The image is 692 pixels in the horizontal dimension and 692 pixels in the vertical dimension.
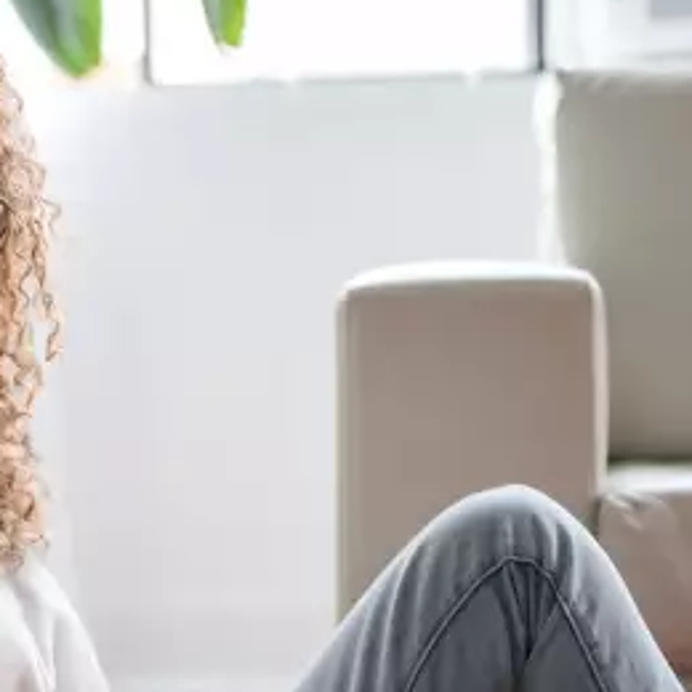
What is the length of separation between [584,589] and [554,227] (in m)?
1.26

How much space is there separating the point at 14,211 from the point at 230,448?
2.22 meters

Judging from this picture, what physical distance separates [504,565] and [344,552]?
645mm

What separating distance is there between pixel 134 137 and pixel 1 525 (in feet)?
7.75

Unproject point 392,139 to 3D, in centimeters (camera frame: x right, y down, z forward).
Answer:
(8, -33, 359)

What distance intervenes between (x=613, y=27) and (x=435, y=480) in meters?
1.73

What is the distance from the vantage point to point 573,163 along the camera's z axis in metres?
2.59

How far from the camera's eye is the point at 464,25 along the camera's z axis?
12.1 feet

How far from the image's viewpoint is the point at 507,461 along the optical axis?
2023mm

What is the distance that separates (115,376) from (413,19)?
771 millimetres

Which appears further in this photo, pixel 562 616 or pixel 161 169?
pixel 161 169

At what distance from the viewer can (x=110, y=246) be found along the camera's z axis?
141 inches

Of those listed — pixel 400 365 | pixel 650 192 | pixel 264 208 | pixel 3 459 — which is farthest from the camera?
pixel 264 208

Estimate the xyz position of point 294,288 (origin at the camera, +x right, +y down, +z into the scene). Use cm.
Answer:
(-8, -9, 358)

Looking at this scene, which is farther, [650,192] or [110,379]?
[110,379]

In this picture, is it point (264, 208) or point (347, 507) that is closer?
point (347, 507)

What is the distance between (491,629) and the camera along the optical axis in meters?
1.42

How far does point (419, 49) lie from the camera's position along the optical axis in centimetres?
369

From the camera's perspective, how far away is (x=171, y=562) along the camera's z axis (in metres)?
3.62

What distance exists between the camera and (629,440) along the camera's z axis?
246cm

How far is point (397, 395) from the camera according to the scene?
2.04 metres

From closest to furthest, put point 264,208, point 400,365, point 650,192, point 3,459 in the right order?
1. point 3,459
2. point 400,365
3. point 650,192
4. point 264,208

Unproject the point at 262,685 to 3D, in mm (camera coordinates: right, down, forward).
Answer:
(-139, 562, 3607)
